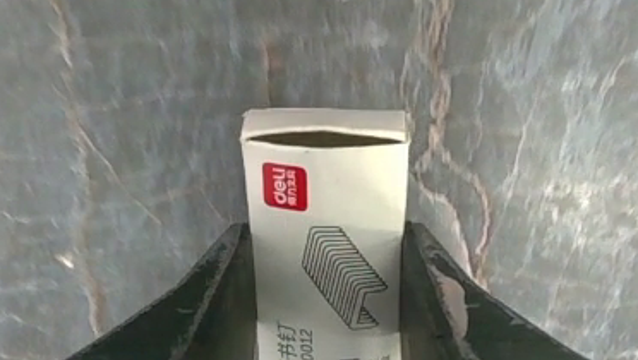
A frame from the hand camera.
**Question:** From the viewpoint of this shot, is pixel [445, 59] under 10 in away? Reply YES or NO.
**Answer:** YES

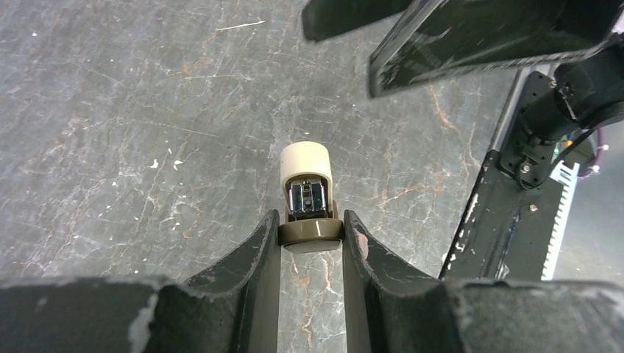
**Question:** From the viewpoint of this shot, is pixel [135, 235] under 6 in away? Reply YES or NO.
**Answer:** NO

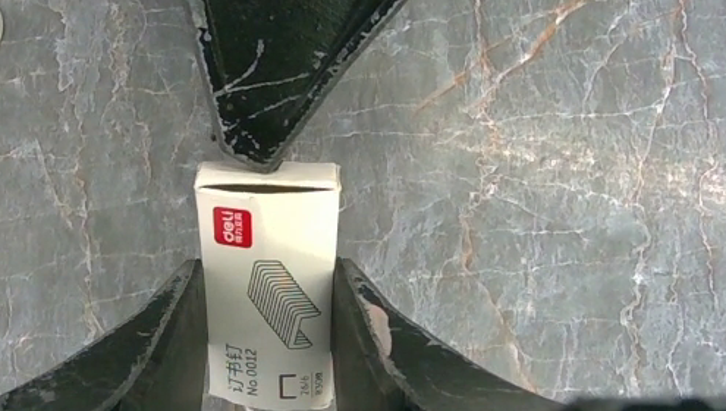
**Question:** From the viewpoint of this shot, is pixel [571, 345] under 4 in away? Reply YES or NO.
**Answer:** NO

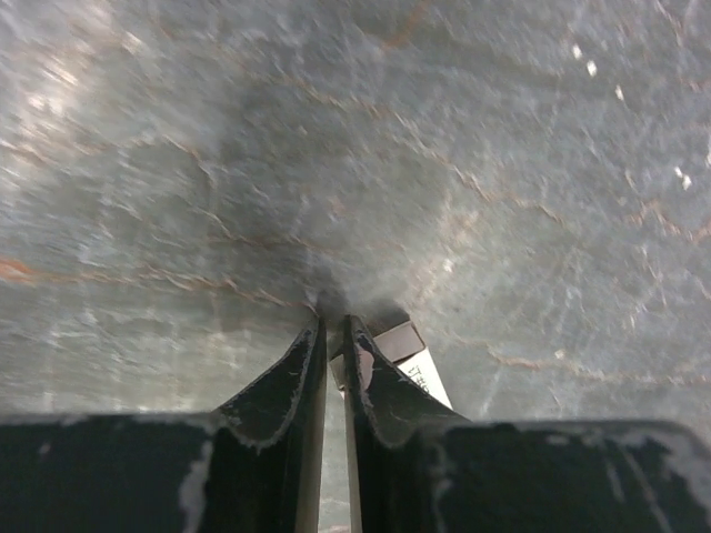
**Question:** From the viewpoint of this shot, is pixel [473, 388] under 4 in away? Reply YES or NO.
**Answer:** NO

